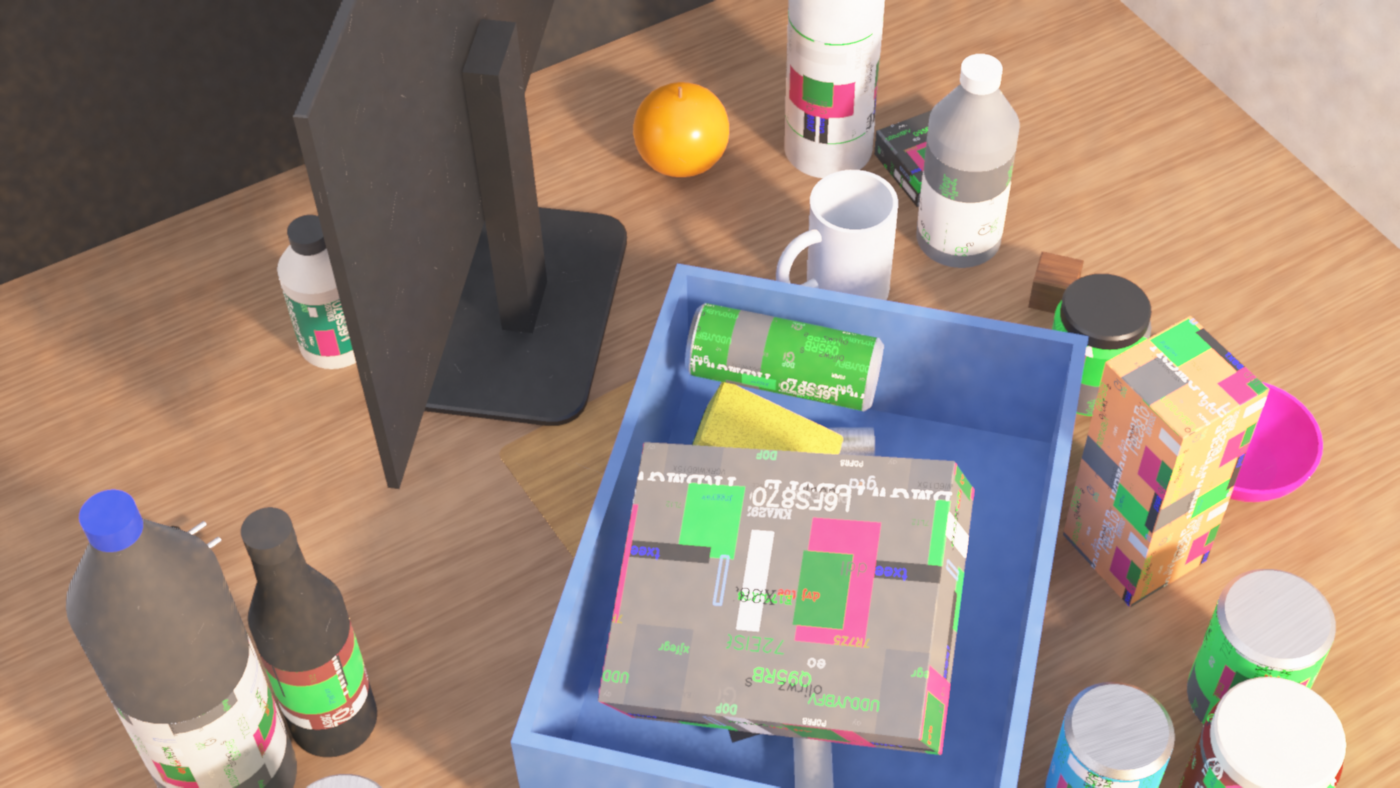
| distant one of the box seen at column 791, row 594, the bottle seen at column 968, row 168 | the bottle |
| distant one of the can seen at column 784, row 356, the surface at column 189, row 153 | the surface at column 189, row 153 |
| distant one of the cube seen at column 1053, row 280, the surface at column 632, row 531 | the cube seen at column 1053, row 280 |
| distant one of the surface at column 527, row 244, the surface at column 816, row 770 | the surface at column 527, row 244 |
| the surface at column 302, row 304 range from camera | 1.40m |
